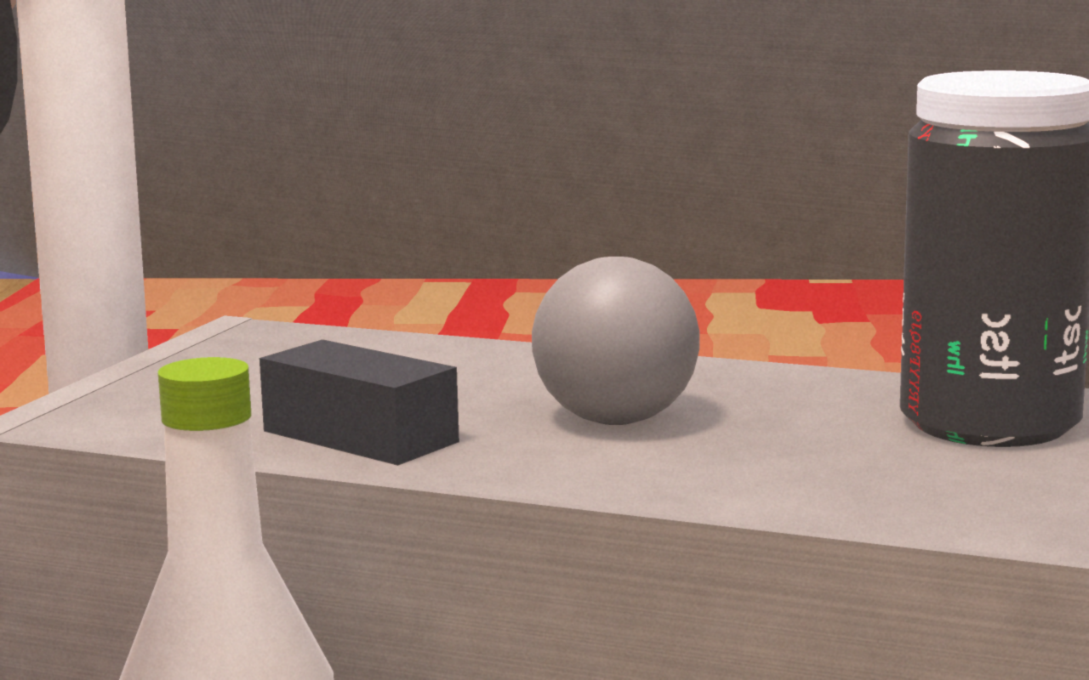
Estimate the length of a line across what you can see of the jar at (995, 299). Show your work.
Real span ~ 14.2 cm
Opposite edges: (991, 446), (1003, 72)
Apparent span = sqrt((1003 - 991)**2 + (446 - 72)**2) = 374 px
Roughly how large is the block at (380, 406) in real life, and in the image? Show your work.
Real span ~ 8.2 cm
Opposite edges: (261, 382), (457, 422)
Apparent span = sqrt((457 - 261)**2 + (422 - 382)**2) = 200 px
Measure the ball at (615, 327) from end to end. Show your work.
Real span ~ 6.5 cm
Opposite edges: (615, 257), (615, 424)
Apparent span = 424 - 257 = 167 px
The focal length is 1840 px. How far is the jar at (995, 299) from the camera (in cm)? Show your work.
Depth = focal length * real span / apparent span = 1840 * 14.2 / 374 = 69.9 cm
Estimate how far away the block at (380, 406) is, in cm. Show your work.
Depth = focal length * real span / apparent span = 1840 * 8.2 / 200 = 75.4 cm
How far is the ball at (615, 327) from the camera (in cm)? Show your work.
Depth = focal length * real span / apparent span = 1840 * 6.5 / 167 = 71.6 cm
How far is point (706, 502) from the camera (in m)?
0.643
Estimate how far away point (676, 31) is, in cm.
405.5
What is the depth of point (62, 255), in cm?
89.4
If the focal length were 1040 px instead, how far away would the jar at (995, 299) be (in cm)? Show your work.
Depth = focal length * real span / apparent span = 1040 * 14.2 / 374 = 39.5 cm
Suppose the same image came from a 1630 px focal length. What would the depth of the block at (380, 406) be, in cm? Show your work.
Depth = focal length * real span / apparent span = 1630 * 8.2 / 200 = 66.8 cm
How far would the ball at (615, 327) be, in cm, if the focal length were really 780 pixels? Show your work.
Depth = focal length * real span / apparent span = 780 * 6.5 / 167 = 30.4 cm
